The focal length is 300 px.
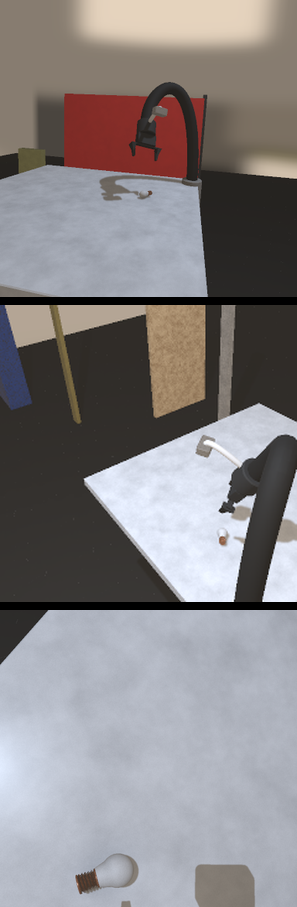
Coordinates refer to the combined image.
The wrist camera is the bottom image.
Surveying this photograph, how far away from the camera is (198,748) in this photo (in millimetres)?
320

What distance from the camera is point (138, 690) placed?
12.58 inches

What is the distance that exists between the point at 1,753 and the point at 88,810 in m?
0.095

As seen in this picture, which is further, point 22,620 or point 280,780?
point 22,620

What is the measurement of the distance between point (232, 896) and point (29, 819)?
207 mm

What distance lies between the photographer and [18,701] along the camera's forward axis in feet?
0.967

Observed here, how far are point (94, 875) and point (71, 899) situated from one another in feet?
0.112

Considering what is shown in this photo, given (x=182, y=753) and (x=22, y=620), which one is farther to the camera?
(x=22, y=620)

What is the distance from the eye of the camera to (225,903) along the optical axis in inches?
11.56

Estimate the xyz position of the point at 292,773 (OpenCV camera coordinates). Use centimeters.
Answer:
(16.1, 1.7, 33.4)

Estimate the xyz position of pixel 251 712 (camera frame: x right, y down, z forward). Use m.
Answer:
(0.116, -0.051, 0.339)

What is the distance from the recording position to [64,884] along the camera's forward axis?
27.1 cm

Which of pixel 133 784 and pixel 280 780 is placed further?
pixel 280 780

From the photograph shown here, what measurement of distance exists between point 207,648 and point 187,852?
8.87 inches

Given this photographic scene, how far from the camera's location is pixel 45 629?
0.314 meters

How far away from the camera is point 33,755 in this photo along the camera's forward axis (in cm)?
28.8

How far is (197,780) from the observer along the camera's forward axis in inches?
12.30

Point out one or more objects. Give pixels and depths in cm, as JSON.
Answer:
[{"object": "bulb", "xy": [107, 873], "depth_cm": 25.6}]
